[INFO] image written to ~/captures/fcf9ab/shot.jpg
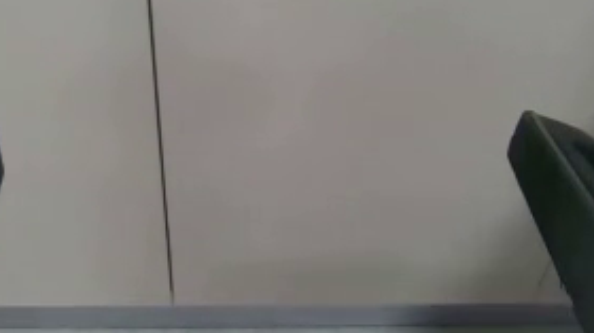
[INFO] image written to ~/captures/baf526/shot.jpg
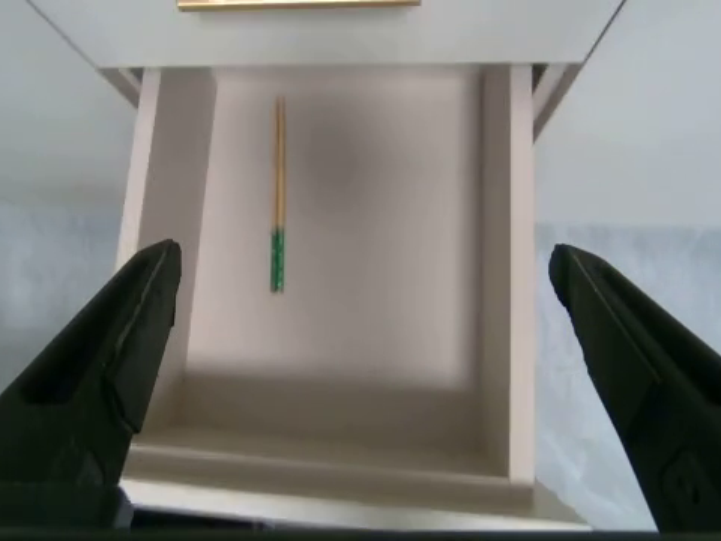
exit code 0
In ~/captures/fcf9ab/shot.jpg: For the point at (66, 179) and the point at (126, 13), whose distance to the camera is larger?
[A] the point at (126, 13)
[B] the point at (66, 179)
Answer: [B]
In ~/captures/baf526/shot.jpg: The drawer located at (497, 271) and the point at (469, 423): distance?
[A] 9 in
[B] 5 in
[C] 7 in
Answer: [C]
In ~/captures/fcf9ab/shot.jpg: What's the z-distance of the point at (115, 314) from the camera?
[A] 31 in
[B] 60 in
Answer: [A]
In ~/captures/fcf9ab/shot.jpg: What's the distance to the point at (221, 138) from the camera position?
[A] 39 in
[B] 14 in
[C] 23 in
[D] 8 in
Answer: [C]
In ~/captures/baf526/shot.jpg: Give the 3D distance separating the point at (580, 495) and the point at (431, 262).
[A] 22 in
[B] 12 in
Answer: [A]
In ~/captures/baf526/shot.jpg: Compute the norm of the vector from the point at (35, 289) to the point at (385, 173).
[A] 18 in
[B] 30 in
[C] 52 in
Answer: [B]
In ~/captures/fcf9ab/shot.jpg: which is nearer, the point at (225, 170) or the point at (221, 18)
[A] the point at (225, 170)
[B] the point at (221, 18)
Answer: [B]
